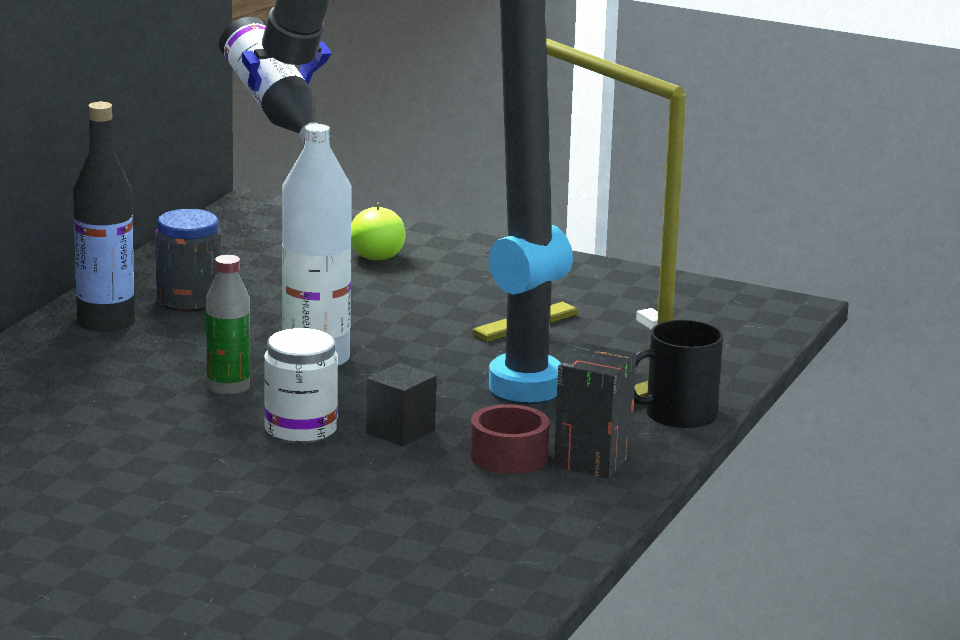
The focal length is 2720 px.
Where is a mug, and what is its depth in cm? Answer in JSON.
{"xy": [683, 373], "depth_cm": 332.5}
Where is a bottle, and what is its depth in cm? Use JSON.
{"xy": [276, 77], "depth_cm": 359.9}
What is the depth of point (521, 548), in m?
3.043
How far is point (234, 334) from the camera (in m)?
3.378
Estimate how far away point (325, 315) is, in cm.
346.2
